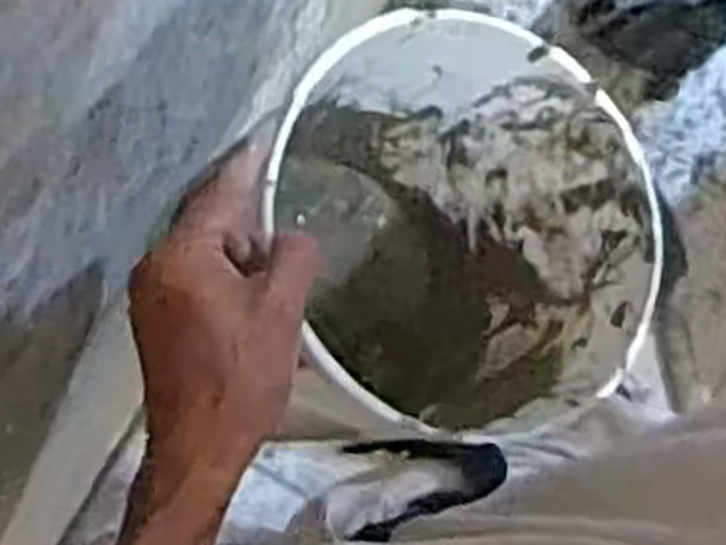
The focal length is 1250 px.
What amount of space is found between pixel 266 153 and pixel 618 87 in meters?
1.07

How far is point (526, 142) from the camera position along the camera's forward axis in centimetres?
76.7

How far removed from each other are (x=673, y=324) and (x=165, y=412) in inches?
44.62

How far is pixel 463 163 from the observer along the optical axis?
2.652 ft

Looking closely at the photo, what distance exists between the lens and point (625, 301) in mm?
717

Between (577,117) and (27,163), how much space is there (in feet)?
1.03

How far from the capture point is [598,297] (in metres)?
0.74

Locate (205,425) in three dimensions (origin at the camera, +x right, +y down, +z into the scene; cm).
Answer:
(-6.9, 6.6, 53.8)

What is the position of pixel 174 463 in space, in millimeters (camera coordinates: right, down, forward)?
(-82, 83, 535)

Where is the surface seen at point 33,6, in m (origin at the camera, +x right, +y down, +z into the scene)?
(-0.141, -0.114, 0.530)

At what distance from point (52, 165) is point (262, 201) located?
141 mm

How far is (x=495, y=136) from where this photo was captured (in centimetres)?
77.5

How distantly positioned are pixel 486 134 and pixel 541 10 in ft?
3.04

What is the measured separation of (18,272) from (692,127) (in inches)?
43.90

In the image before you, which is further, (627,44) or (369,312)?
(627,44)

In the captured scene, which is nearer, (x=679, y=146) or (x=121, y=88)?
(x=121, y=88)

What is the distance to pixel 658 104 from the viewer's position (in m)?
1.64

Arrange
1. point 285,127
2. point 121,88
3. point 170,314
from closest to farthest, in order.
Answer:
point 170,314 → point 285,127 → point 121,88

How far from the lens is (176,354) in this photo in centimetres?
54.5

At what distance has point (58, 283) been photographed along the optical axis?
82.5 cm

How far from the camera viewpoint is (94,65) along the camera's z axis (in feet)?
2.10

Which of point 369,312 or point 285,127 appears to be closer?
point 285,127

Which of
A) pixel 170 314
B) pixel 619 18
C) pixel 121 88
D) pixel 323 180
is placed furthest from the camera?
pixel 619 18
